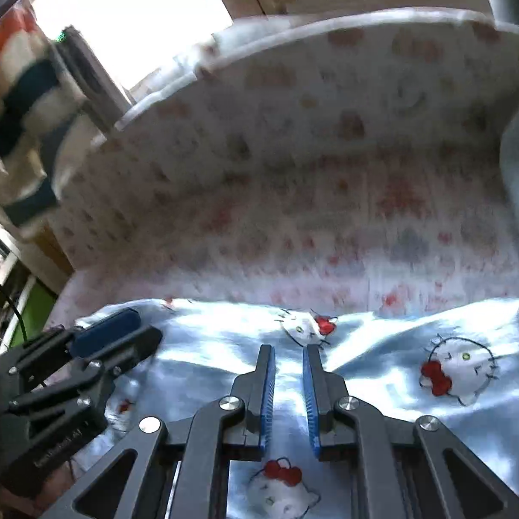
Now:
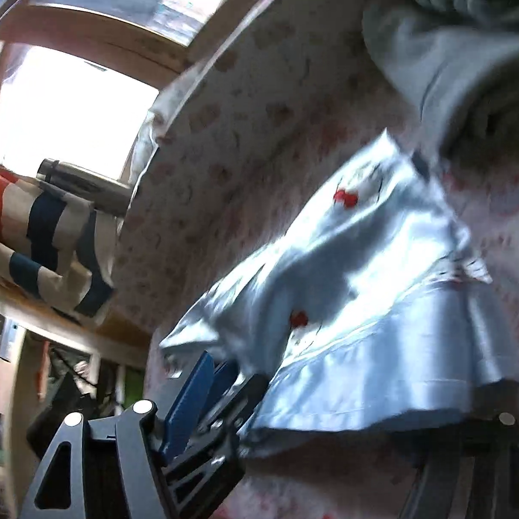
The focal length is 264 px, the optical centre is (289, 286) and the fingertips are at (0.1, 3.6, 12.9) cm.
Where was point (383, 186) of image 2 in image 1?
[490, 388]
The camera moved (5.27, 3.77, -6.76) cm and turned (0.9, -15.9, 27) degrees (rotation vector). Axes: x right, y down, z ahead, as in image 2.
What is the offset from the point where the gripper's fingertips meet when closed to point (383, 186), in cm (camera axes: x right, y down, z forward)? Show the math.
Same point in image 1: (490, 388)
Lens distortion: too large to triangulate
Depth by eye ≈ 11.8 cm
Right of the camera ≈ 4.7 cm
Down from the camera ≈ -5.0 cm
Offset = (right, down, depth) − fingertips = (4.7, -5.0, 11.8) − (0.1, 3.6, 12.9) = (4.6, -8.6, -1.1) cm
Would closing now pinch that exact spot? no
